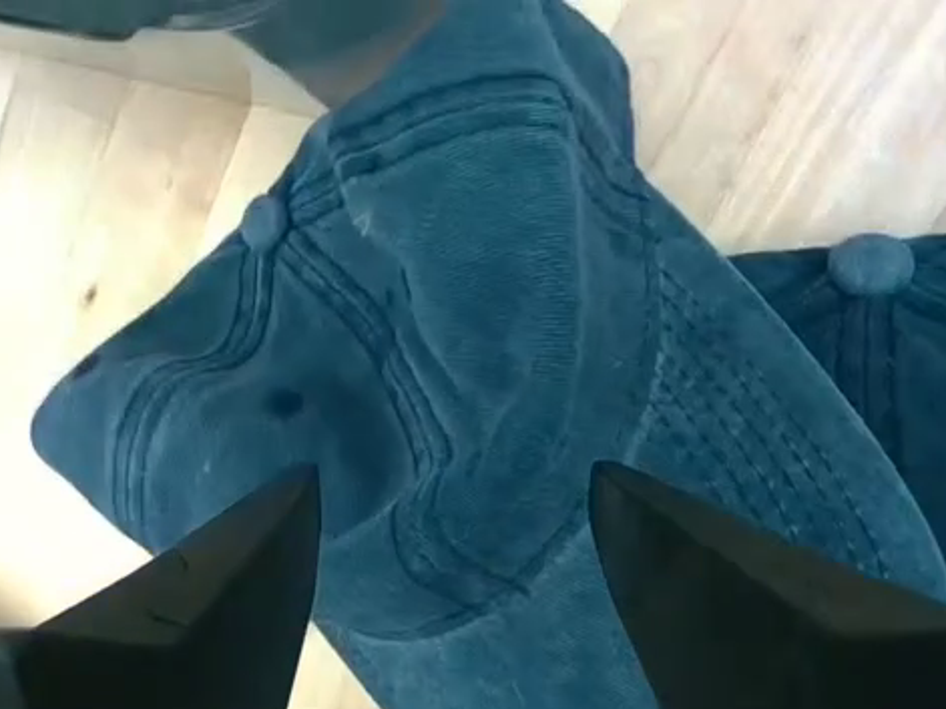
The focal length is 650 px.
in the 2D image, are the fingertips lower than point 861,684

no

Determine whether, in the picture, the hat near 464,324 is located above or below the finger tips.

above

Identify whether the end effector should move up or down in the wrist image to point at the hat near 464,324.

up

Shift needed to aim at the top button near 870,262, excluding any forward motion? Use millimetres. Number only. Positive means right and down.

[107, -26]

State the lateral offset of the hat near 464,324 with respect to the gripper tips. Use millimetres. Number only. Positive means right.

6

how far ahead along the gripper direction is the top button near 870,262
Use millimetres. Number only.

60

